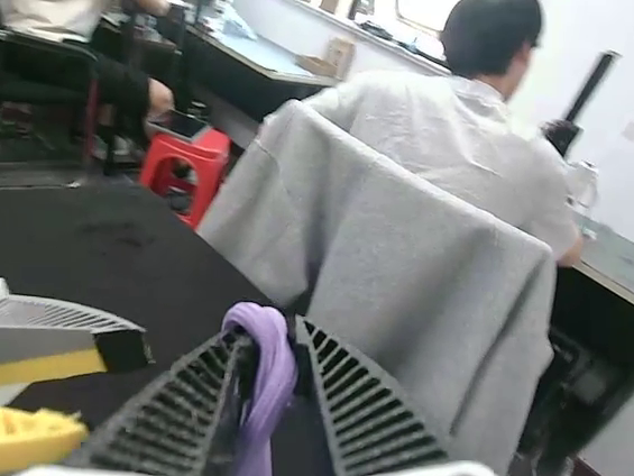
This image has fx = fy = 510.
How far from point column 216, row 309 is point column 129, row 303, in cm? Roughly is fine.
11
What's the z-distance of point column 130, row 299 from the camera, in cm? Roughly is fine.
63
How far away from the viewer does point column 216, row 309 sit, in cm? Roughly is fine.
67
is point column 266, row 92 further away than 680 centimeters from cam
No.
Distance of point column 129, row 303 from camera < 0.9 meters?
Yes.
